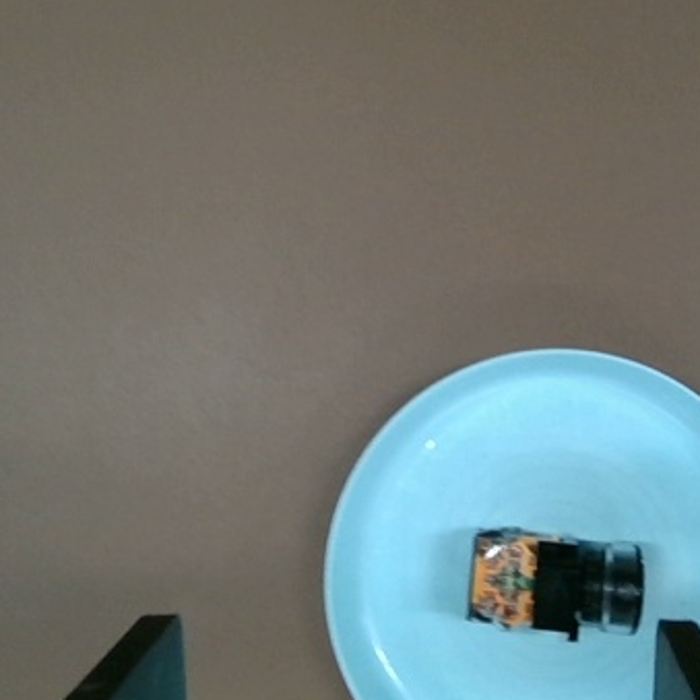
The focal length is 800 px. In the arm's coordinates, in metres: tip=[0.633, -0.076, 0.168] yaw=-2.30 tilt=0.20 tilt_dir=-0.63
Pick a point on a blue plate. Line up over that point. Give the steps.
Blue plate: pixel (583, 444)
Where the gripper would land: (454, 555)
Error right in the image ≈ 0.055 m
Error up in the image ≈ 0.045 m
Image right, in the arm's axes = (cos(yaw), sin(yaw)) = (cos(-2.30), sin(-2.30)) = (-0.666, -0.746)
Image up, in the arm's axes = (-sin(yaw), cos(yaw)) = (0.746, -0.666)
Move = error right · image right + error up · image up = 0.055 · (-0.666, -0.746) + 0.045 · (0.746, -0.666) = (-0.003, -0.071) m
New position = tip + move = (0.633, -0.076) + (-0.003, -0.071) = (0.630, -0.147) m
Distance to move = √((-0.003)² + (-0.071)²) = 0.071 m
Lined up before the move (within 0.02 m)? 0.071 ≥ 0.02, so no
